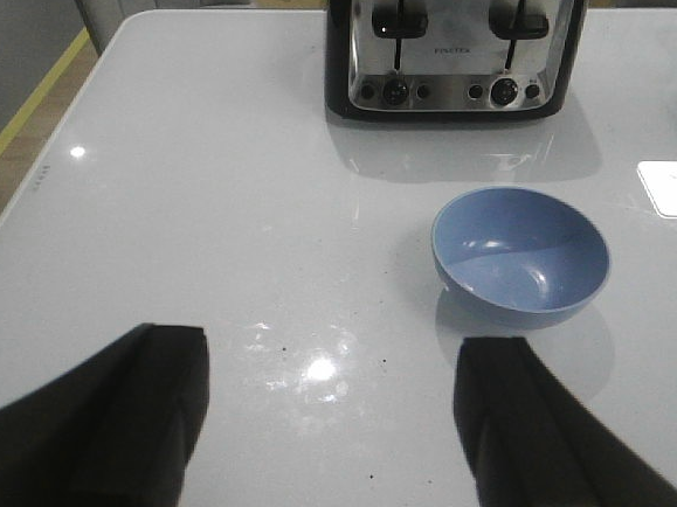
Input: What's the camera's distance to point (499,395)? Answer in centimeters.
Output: 9.3
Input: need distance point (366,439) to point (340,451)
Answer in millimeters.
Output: 19
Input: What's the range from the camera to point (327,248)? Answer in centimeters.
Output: 52.1
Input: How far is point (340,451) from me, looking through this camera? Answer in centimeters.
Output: 39.2
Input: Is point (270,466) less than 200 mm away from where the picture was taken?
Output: No.
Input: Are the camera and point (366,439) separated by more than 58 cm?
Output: No.
